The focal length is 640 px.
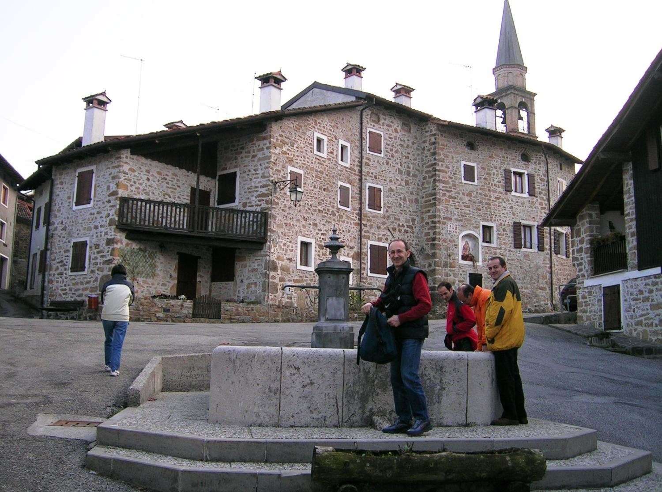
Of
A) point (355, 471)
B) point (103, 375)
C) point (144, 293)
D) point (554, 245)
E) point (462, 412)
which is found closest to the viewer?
point (355, 471)

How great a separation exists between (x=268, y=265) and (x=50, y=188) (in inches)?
368

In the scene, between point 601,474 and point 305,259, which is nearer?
point 601,474

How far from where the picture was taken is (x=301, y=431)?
18.7 feet

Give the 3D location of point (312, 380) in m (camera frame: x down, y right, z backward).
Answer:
(1.26, -0.17, -6.00)

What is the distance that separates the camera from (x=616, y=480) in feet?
17.7

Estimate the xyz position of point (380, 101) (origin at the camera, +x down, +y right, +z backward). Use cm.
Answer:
(-611, 211, -2706)

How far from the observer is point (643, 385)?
34.8 ft

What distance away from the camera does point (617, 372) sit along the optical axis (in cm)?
1198

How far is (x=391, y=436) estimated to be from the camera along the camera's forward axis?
5.54 m

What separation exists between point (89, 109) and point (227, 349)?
21.6 metres

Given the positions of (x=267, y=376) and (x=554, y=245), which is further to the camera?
(x=554, y=245)

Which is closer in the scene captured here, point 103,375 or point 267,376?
point 267,376

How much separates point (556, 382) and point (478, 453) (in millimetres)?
6428

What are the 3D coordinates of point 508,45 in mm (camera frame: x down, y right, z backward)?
(-15433, 13668, -49094)

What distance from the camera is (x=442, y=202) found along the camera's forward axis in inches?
1113

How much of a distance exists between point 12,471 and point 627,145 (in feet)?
53.0

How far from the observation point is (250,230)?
74.0ft

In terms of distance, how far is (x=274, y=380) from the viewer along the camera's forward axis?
19.4 feet

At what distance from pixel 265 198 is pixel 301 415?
57.7 feet

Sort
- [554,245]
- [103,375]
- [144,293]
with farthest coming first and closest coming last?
[554,245], [144,293], [103,375]

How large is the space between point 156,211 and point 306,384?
1724 cm

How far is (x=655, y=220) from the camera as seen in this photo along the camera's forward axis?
15609mm
